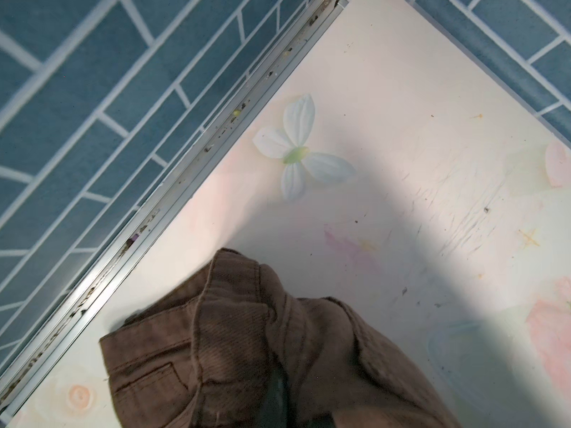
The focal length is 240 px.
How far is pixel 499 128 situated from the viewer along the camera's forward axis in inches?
11.67

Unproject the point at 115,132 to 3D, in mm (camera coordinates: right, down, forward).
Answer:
(-137, -61, 203)

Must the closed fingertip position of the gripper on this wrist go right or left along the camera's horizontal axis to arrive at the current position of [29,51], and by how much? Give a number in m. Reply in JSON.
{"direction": "left", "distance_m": 0.130}

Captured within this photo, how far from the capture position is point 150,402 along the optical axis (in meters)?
0.230

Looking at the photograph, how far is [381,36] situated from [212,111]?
0.223 meters

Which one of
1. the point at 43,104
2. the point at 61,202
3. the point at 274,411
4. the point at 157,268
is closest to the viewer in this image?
the point at 274,411

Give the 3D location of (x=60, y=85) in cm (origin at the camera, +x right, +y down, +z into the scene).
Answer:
(-13.2, -7.0, 15.1)

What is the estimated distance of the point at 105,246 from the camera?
0.954 ft

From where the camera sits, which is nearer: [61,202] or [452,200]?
[61,202]

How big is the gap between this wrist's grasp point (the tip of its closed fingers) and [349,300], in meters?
0.190

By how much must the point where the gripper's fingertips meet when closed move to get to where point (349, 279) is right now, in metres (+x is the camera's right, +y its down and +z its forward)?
(0.071, 0.013, 0.176)

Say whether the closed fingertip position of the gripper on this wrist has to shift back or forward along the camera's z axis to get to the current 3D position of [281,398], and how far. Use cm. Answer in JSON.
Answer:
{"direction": "back", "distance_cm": 2.0}

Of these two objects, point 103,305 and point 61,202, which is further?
point 103,305

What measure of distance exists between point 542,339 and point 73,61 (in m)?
0.499

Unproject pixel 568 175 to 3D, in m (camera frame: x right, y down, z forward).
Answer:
(0.354, -0.045, 0.293)

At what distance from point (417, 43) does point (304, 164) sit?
0.202 meters

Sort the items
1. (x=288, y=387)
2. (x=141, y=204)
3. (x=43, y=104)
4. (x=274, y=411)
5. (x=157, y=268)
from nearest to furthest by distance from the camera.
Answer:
(x=274, y=411) → (x=288, y=387) → (x=43, y=104) → (x=157, y=268) → (x=141, y=204)

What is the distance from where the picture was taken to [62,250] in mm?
238

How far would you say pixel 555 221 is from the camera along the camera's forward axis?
0.935ft

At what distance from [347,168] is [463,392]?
10.85 inches

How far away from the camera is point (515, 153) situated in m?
0.293

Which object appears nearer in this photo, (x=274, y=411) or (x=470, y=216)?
(x=274, y=411)

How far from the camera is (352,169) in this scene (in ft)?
0.923

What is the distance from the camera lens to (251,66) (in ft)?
0.985

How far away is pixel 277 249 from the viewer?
0.268m

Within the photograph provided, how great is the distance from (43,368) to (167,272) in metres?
0.174

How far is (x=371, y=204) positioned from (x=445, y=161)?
105 mm
